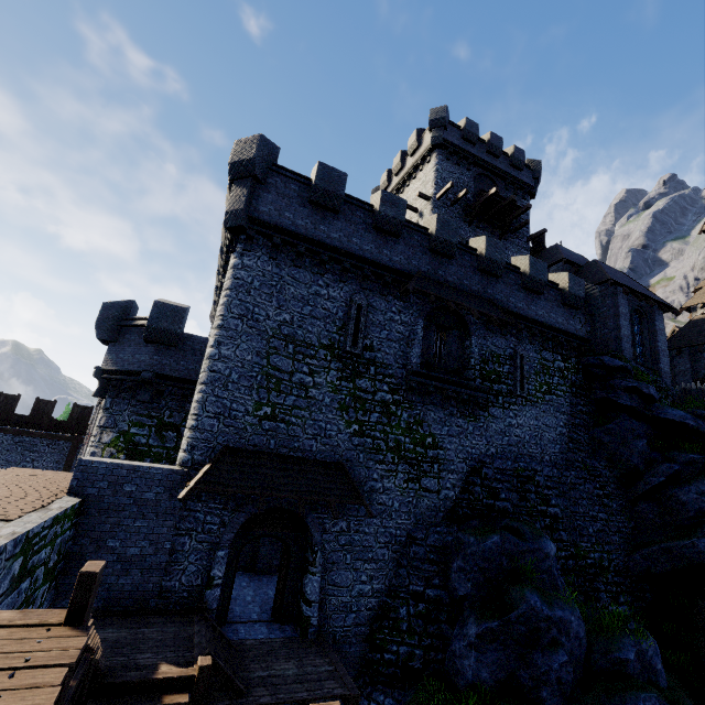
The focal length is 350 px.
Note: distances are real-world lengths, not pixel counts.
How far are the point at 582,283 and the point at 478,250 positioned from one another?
7.16 metres

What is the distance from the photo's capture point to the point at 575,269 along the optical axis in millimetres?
26000

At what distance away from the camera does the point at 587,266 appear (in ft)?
84.3

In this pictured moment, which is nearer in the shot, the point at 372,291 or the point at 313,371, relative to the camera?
the point at 313,371

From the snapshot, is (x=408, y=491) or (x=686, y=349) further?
(x=686, y=349)

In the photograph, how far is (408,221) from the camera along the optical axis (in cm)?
1672

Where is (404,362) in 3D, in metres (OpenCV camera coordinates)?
(2.29, 0.46, 15.41)

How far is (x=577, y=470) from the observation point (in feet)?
58.9

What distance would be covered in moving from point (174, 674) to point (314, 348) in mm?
9751

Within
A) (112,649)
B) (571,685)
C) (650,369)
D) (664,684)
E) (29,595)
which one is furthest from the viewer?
(650,369)

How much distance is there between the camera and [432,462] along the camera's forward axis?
49.0 feet

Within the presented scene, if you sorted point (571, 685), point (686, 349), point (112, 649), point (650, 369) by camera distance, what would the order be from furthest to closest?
point (686, 349) → point (650, 369) → point (571, 685) → point (112, 649)

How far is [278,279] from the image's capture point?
1388cm

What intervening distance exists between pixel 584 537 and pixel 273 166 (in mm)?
21657

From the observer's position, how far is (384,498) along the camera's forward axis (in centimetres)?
1375

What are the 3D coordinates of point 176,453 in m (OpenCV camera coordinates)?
(-7.75, 4.44, 15.54)

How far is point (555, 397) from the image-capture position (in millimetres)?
18750

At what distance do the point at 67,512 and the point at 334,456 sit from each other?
7833 mm

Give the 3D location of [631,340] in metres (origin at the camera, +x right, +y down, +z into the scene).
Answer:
(17.76, -0.74, 22.42)

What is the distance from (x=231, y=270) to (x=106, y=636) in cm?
1123

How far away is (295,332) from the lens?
13711mm

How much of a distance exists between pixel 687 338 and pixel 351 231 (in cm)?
2996

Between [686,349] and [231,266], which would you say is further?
[686,349]
